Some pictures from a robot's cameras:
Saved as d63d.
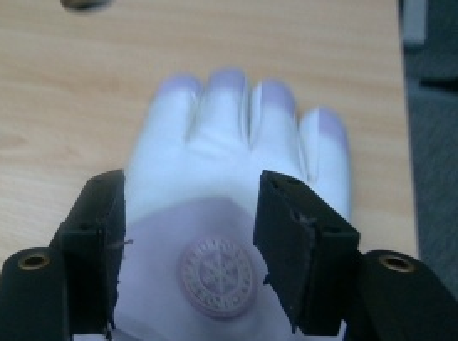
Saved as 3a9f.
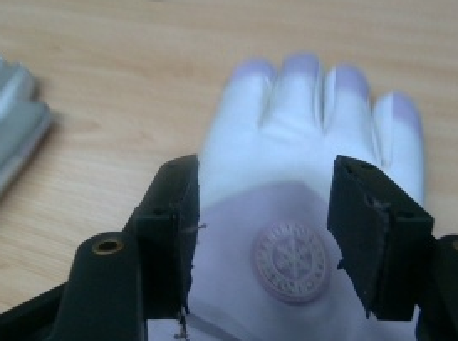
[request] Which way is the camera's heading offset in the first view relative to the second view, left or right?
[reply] Right.
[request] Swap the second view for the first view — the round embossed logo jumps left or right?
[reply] Left.
